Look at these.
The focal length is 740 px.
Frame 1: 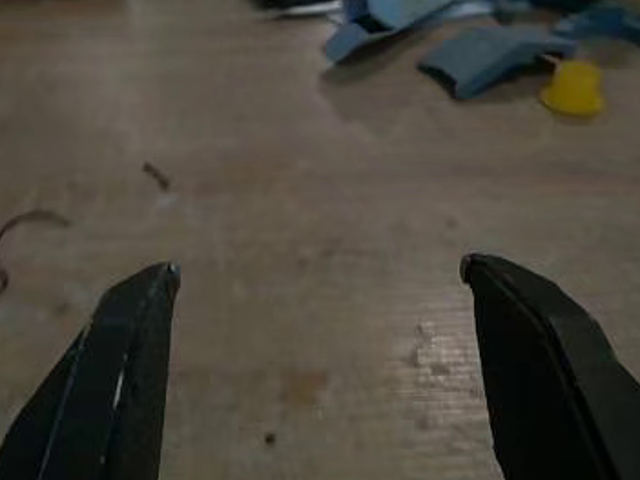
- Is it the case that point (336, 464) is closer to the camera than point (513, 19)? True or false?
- true
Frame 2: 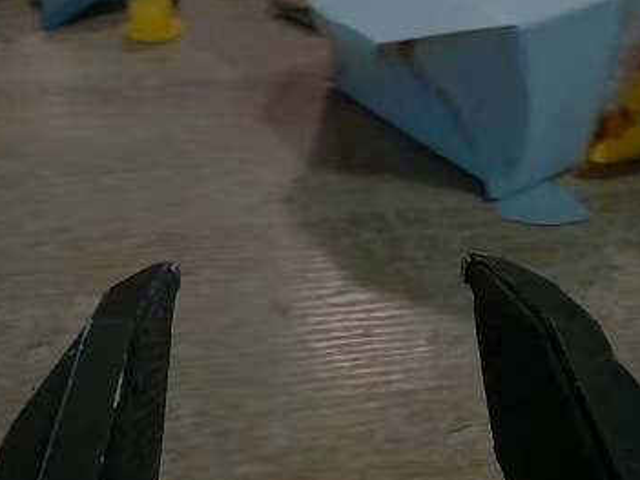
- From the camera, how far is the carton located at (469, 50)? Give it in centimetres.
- 21.9 centimeters
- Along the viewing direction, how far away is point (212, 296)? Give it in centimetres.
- 20.2 centimeters
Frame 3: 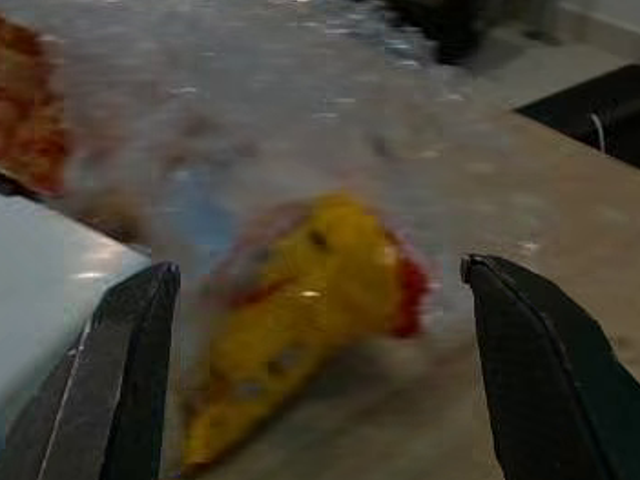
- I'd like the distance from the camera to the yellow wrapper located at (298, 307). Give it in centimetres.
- 18.8 centimeters
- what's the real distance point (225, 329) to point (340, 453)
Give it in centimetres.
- 4.6 centimeters
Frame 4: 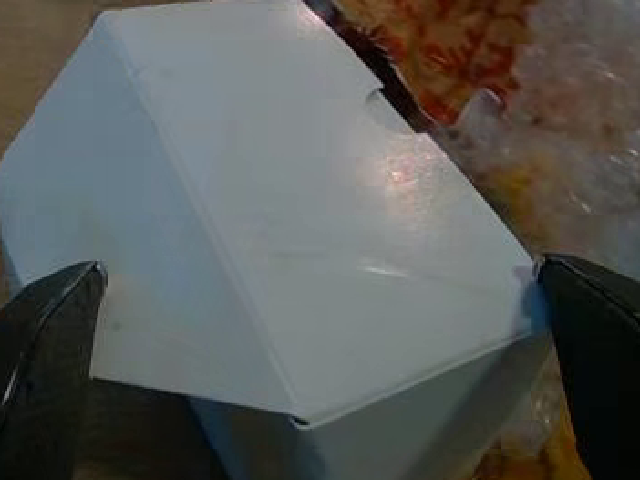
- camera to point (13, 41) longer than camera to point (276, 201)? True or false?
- true
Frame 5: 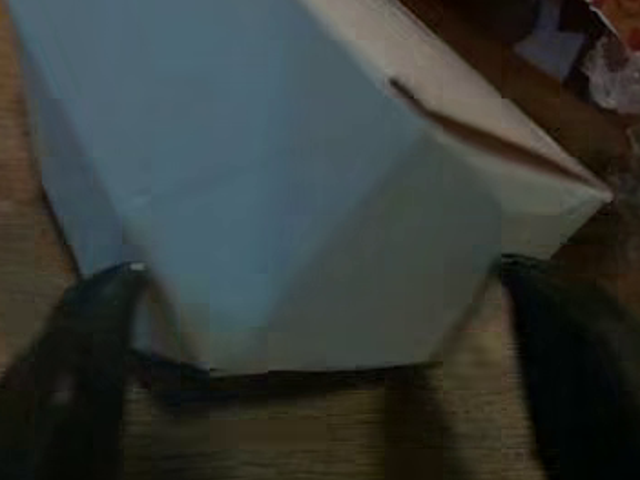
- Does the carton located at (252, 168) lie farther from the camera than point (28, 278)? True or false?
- false
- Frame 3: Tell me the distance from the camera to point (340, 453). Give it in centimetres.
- 19.9 centimeters
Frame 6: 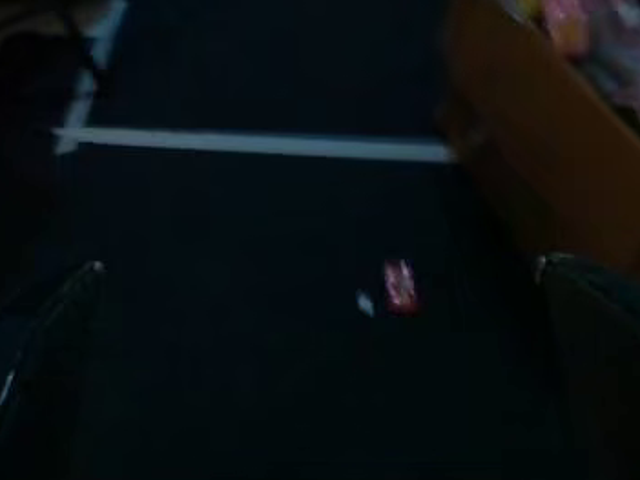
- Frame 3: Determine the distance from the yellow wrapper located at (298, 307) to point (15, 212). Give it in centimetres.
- 7.2 centimeters
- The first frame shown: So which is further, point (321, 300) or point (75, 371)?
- point (321, 300)
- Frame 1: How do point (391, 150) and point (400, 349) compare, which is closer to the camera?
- point (400, 349)
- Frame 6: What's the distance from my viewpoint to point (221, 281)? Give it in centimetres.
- 95.1 centimeters
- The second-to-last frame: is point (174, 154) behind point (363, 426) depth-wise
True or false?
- false
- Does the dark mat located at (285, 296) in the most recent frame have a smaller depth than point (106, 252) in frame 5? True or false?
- false
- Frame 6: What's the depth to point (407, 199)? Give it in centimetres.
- 106.2 centimeters
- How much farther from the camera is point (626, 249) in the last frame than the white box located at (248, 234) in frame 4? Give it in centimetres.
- 69.2 centimeters
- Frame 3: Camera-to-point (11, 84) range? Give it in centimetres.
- 24.4 centimeters
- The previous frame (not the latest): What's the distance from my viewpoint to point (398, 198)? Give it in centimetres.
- 9.4 centimeters
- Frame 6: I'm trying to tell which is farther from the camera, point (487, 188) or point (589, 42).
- point (487, 188)
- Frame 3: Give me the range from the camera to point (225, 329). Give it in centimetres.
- 18.8 centimeters
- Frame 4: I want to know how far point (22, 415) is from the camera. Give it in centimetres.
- 7.6 centimeters
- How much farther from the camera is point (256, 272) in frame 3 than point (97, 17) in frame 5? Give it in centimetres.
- 6.1 centimeters
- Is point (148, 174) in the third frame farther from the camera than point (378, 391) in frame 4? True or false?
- true
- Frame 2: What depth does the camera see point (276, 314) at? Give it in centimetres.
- 19.8 centimeters
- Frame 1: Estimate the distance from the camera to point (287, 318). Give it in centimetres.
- 22.6 centimeters
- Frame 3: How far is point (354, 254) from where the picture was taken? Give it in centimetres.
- 18.9 centimeters
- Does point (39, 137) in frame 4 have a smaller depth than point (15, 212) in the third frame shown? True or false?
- true
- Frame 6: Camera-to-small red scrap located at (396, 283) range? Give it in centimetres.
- 96.3 centimeters
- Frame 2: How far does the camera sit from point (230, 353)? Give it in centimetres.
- 18.7 centimeters
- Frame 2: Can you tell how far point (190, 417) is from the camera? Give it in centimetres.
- 17.1 centimeters
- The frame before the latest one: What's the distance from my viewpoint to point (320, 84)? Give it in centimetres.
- 9.5 centimeters
